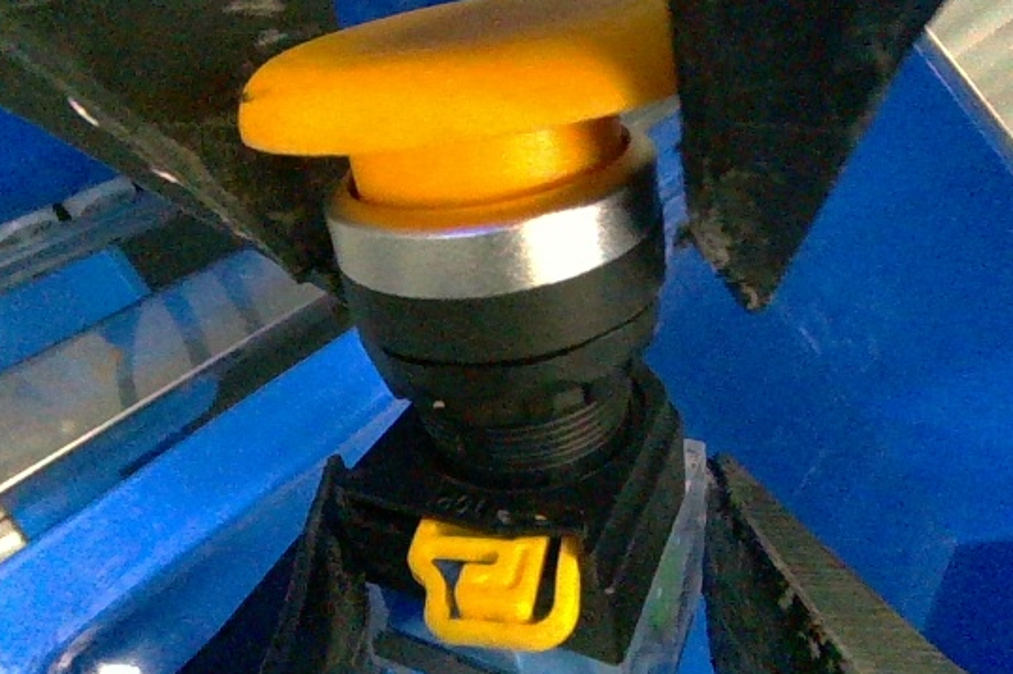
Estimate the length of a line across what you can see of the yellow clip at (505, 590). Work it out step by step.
True size: about 1.6 cm
Edges: (415, 579), (580, 599)
Size in the image = sqrt((580 - 415)^2 + (599 - 579)^2) = 166 px
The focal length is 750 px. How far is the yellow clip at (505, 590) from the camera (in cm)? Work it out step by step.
Depth = focal length * true size / size in the image = 750 * 1.6 / 166 = 7.2 cm
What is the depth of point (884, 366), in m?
0.466
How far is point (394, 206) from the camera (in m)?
0.065
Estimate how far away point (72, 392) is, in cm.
26.3
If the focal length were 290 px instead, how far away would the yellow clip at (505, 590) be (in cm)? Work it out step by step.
Depth = focal length * true size / size in the image = 290 * 1.6 / 166 = 2.8 cm
